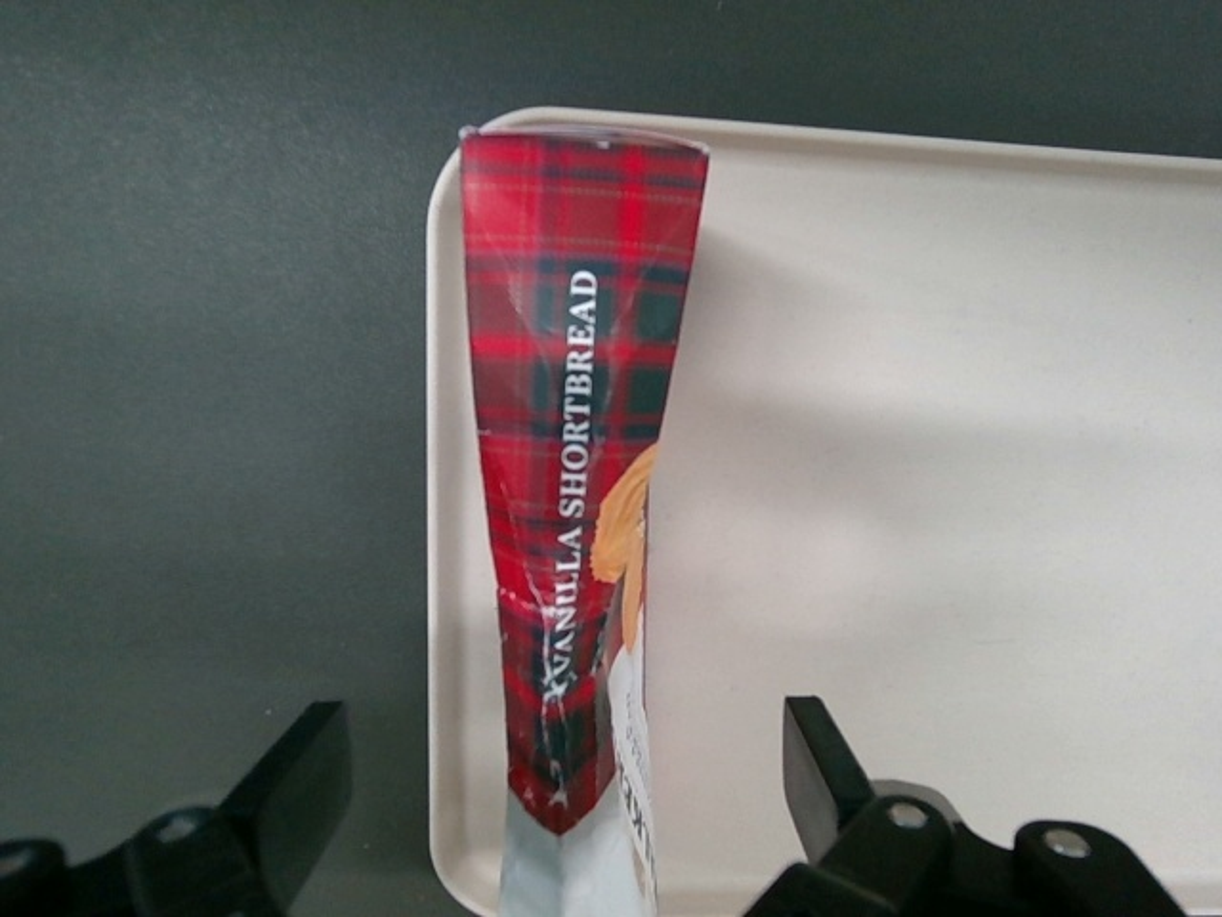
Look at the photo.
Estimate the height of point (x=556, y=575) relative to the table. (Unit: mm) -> About 102 millimeters.
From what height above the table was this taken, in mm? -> About 231 millimeters.
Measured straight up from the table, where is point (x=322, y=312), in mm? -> About 0 millimeters.
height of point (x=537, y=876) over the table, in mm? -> About 91 millimeters.
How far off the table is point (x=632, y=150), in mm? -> About 105 millimeters.
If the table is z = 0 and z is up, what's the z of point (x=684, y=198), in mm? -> About 103 millimeters.
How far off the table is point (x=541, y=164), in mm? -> About 104 millimeters.
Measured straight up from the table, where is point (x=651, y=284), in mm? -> About 104 millimeters.
